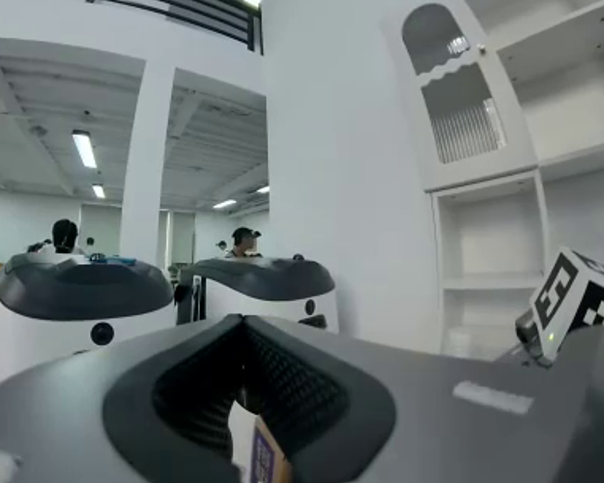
Tell me by how much the point at [105, 124] is farther from the camera than the point at [295, 219].
Answer: About 1.4 ft.
Tell me by how much the point at [37, 152] is farther from the camera than the point at [248, 296].
Answer: About 3.8 ft.
Tell me by how much the point at [95, 193] is farther from the camera than the point at [424, 257].
Answer: About 9.6 ft.
